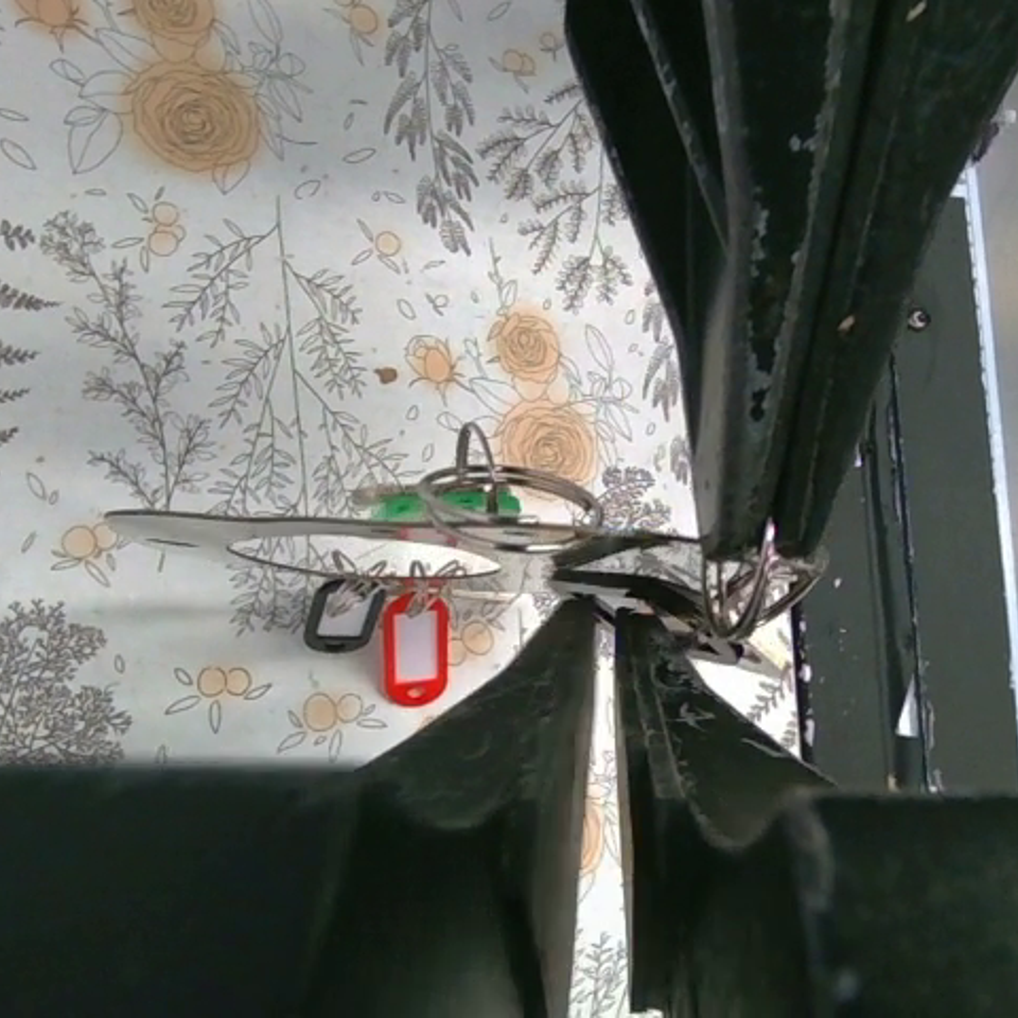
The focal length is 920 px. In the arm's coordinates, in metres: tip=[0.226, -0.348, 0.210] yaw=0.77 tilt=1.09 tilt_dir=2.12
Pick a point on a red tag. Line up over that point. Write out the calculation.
Red tag: at (416, 647)
Where the gripper would land: (397, 659)
Offset right in the picture ≈ 0.007 m
Offset up in the picture ≈ 0.004 m
Picture right, in the arm's axes = (cos(yaw), sin(yaw)) = (cos(0.77), sin(0.77)) = (0.718, 0.696)
Picture up, in the arm's axes = (-sin(yaw), cos(yaw)) = (-0.696, 0.718)
Move = offset right × picture right + offset up × picture up = 0.007 × (0.718, 0.696) + 0.004 × (-0.696, 0.718) = (0.002, 0.008) m
New position = tip + move = (0.226, -0.348) + (0.002, 0.008) = (0.228, -0.340) m
Length of the move = √(0.002² + 0.008²) = 0.008 m
Lined up to begin with (within 0.02 m)? 0.008 < 0.02, so yes
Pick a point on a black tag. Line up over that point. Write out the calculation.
Black tag: at (348, 624)
Where the gripper would land: (397, 659)
Offset right in the picture ≈ -0.018 m
Offset up in the picture ≈ 0.012 m
Picture right, in the arm's axes = (cos(yaw), sin(yaw)) = (cos(0.77), sin(0.77)) = (0.718, 0.696)
Picture up, in the arm's axes = (-sin(yaw), cos(yaw)) = (-0.696, 0.718)
Move = offset right × picture right + offset up × picture up = -0.018 × (0.718, 0.696) + 0.012 × (-0.696, 0.718) = (-0.021, -0.004) m
New position = tip + move = (0.226, -0.348) + (-0.021, -0.004) = (0.205, -0.352) m
Length of the move = √((-0.021)² + (-0.004)²) = 0.021 m
Lined up to begin with (within 0.02 m)? 0.021 ≥ 0.02, so no
